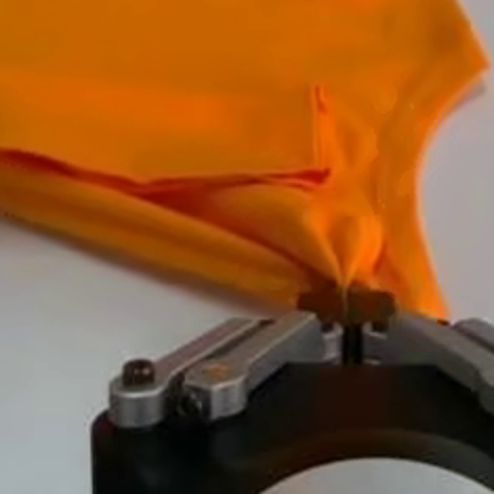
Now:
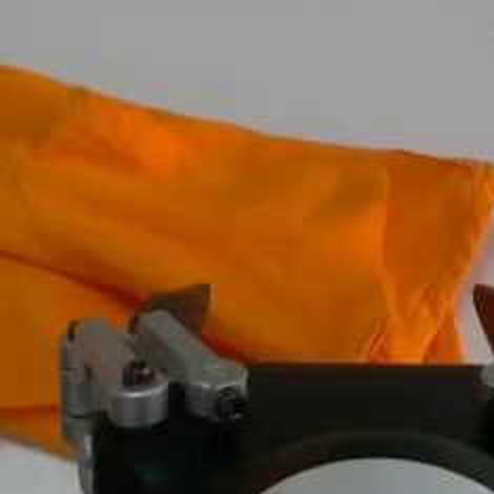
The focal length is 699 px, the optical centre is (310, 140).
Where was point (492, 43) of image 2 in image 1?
out of view
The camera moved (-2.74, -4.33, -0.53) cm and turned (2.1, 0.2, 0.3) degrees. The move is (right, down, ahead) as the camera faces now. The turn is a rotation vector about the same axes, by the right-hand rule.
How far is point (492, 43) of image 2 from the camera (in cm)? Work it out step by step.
Match in image 1: out of view, so can't triangulate
Estimated depth ≈ 46.4 cm
